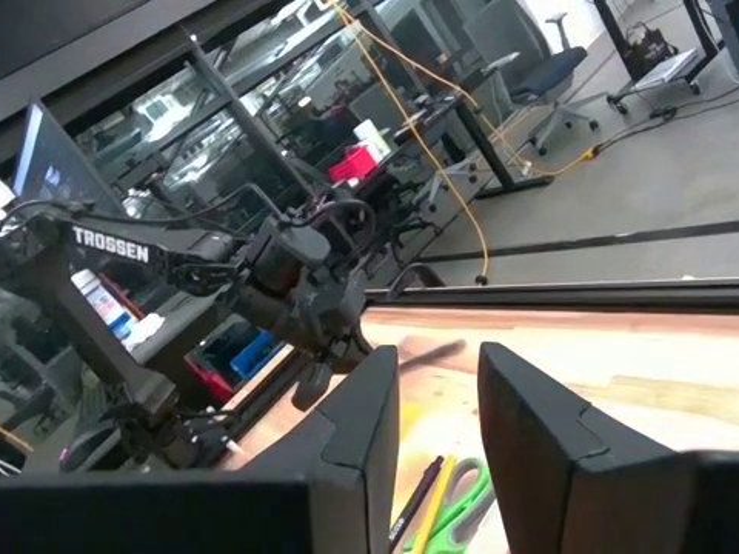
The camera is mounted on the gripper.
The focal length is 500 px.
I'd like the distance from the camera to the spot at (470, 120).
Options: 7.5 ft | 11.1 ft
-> 11.1 ft
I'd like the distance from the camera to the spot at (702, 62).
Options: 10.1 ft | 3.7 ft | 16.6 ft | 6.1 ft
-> 10.1 ft
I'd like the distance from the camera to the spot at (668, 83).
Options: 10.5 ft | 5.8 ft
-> 10.5 ft
